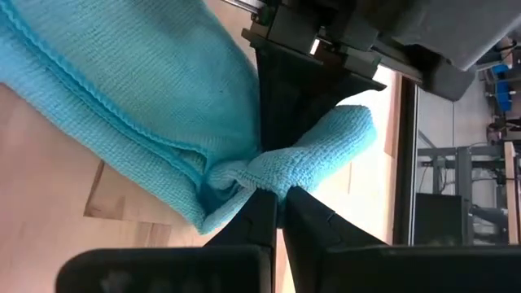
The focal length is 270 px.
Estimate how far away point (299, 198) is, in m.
0.086
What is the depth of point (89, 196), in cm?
11.7
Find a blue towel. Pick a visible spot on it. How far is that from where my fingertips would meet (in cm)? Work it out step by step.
Where the fingertips would meet: pixel (285, 191), depth ~ 10.9 cm
Blue towel: pixel (131, 68), depth ~ 12.7 cm
Ahead = object depth - fingertip depth = 12.7 - 10.9 = 1.8 cm
Right of the fingertips ~ -7.2 cm
Down from the fingertips ~ -5.6 cm
Straight-line distance = sqrt(ahead**2 + right**2 + down**2) = sqrt(1.8**2 + (-7.2)**2 + (-5.6)**2) = 9.3 cm
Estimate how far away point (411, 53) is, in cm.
15.5
